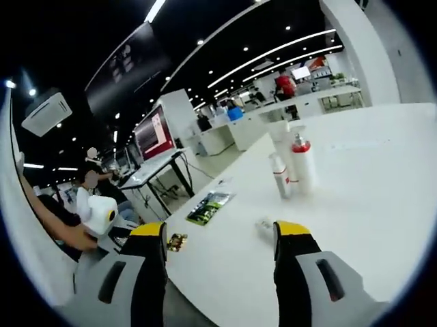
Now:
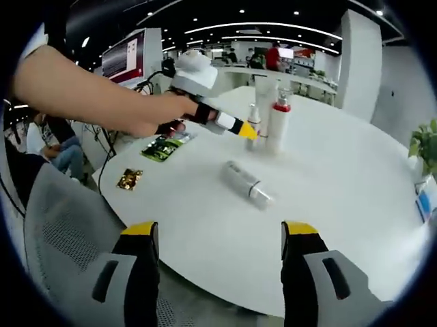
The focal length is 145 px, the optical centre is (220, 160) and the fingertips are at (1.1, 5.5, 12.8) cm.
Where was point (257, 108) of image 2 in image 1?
[278, 157]
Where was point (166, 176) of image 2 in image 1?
[208, 239]
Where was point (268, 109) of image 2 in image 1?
[289, 153]
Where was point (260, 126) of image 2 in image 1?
[287, 173]
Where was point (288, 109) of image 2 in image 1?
[307, 147]
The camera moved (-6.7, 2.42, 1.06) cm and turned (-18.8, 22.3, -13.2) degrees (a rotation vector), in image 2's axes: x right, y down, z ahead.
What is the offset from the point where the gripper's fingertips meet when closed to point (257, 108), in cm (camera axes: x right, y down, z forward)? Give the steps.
Same point in image 1: (278, 157)
Lens distortion: small
Without the rotation = (278, 157) rotated by (18.8, -22.3, 13.2) degrees = (225, 116)
Disparity in x = 225 - 257 = -32 px
Pixels from centre = 225 - 220 = 5 px
Depth = (focal length × move right - pixels from centre × move ahead) / disparity = (145 × (-6.7) - 5 × 1.06) / (-32) = (-971.5 - 5.3) / (-32) = -976.8 / (-32) = 30.5 cm
Right of the camera ≈ 8.4 cm
Down from the camera ≈ -11.8 cm
Offset = (right, down, depth) - fingertips = (8.4, -11.8, 30.5) - (1.1, 5.5, 12.8) = (7.3, -17.3, 17.7) cm
Between the fingers? no
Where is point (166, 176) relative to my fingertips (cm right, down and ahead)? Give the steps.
Same point in image 1: (208, 239)
Lens distortion: significant, but it mostly cancels in the depth
Without the rotation = (208, 239) rotated by (18.8, -22.3, 13.2) degrees = (138, 180)
Disparity in x = 138 - 166 = -28 px
Pixels from centre = 138 - 220 = -82 px
Depth = (focal length × move right - pixels from centre × move ahead) / disparity = (145 × (-6.7) - (-82) × 1.06) / (-28) = (-971.5 - (-86.92)) / (-28) = -884.58 / (-28) = 31.6 cm
Right of the camera ≈ -12.4 cm
Down from the camera ≈ 3.7 cm
Offset = (right, down, depth) - fingertips = (-12.4, 3.7, 31.6) - (1.1, 5.5, 12.8) = (-13.5, -1.8, 18.8) cm
Between the fingers? no
